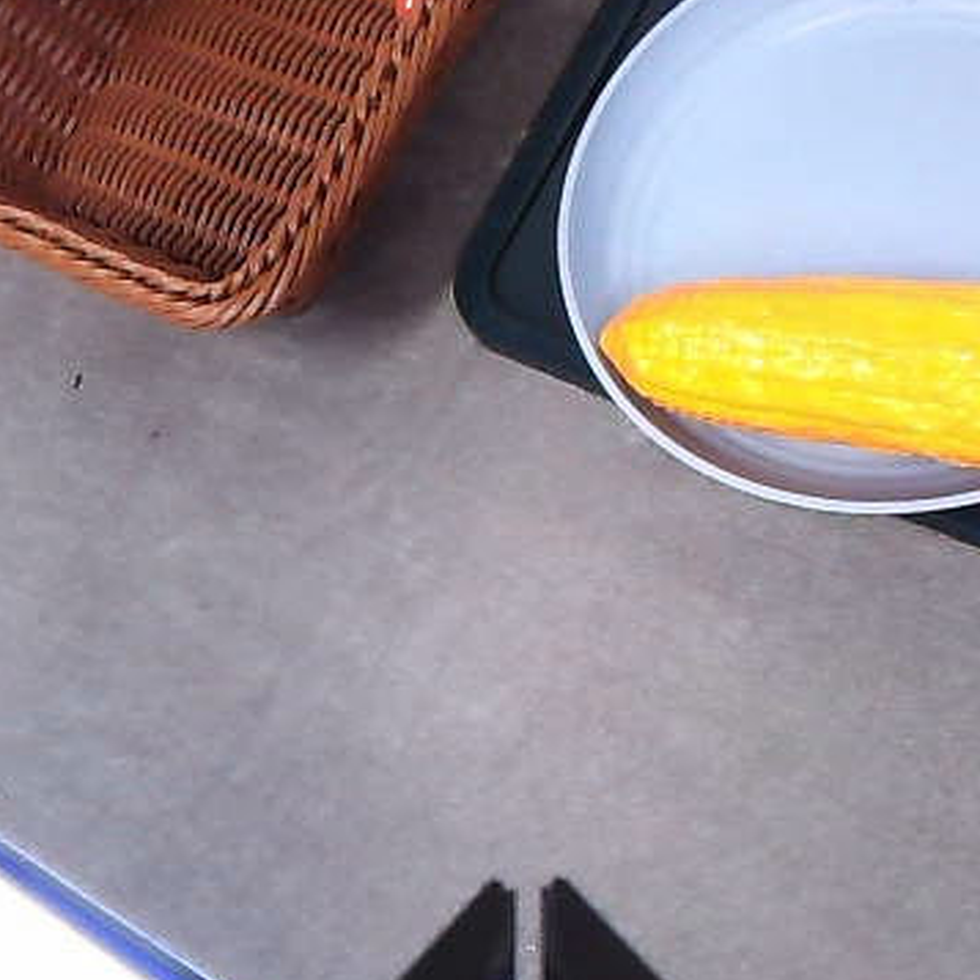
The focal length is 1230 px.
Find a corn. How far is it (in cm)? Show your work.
Position in the image: (959, 374)
Endpoints: (846, 444), (864, 277)
Span in pixels = sqrt((864 - 846)**2 + (444 - 277)**2) = 168 px
Actual span ~ 4.5 cm
Depth = focal length * actual span / span in pixels = 1230 * 4.5 / 168 = 32.9 cm
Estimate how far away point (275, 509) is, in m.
0.426
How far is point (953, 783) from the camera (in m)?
0.341
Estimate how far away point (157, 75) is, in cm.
48.2
